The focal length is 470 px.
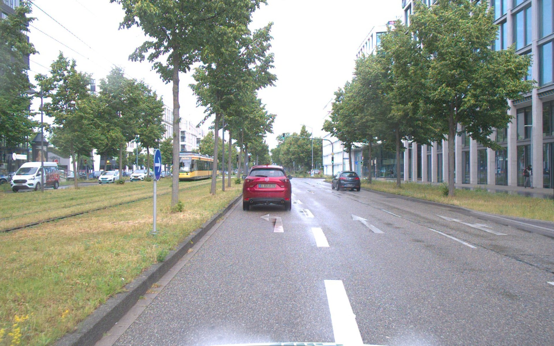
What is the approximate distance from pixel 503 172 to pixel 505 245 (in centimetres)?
3834

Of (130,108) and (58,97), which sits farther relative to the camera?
(130,108)

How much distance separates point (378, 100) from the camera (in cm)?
3381

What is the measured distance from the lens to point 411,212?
16860mm

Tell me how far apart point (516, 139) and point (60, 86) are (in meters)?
36.6

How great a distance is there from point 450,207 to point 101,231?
14202mm

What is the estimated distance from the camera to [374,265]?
7.67 meters

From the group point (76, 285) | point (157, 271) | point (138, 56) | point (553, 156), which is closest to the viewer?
point (76, 285)

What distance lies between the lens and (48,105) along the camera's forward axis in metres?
32.9

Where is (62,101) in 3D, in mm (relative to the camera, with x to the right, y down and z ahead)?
(-15993, -4783, 34062)

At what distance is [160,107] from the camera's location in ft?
173

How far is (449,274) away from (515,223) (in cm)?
786

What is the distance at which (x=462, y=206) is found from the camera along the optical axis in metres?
18.2

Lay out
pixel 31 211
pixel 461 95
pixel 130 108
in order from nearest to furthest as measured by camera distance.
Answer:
pixel 31 211 → pixel 461 95 → pixel 130 108

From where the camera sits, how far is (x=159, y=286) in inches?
243

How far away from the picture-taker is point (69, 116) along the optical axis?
3174cm

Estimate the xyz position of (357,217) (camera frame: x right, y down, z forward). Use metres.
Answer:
(2.53, 1.50, 15.44)

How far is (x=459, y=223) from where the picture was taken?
14.0 m

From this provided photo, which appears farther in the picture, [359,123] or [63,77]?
[359,123]

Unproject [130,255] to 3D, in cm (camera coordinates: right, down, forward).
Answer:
(-236, 128, 727)

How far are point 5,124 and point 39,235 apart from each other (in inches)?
1433

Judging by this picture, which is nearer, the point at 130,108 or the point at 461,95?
the point at 461,95

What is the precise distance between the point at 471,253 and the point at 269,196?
8601 millimetres
